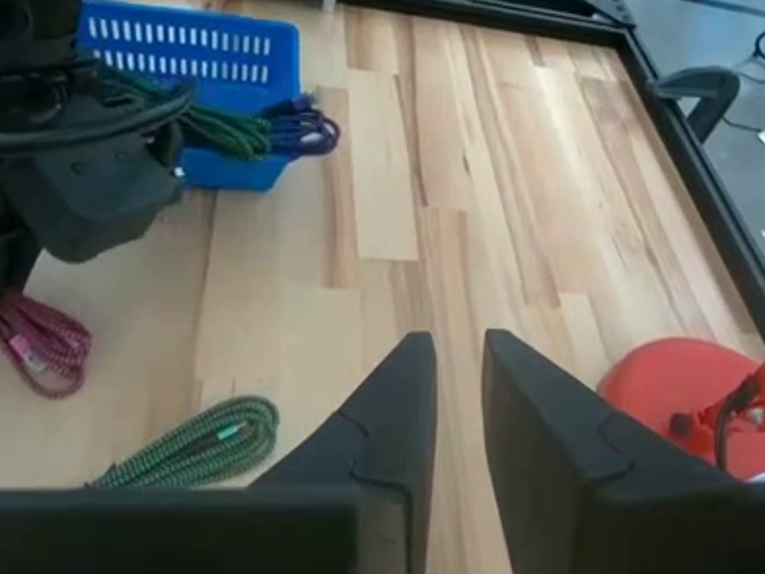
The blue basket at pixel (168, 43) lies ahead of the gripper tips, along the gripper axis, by 0.367 m.
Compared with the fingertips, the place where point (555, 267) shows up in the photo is higher.
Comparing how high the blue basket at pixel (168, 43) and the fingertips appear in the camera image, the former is higher.
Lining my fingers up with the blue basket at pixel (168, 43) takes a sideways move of 0.177 m left.
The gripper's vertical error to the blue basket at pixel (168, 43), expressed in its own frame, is 0.035 m up.
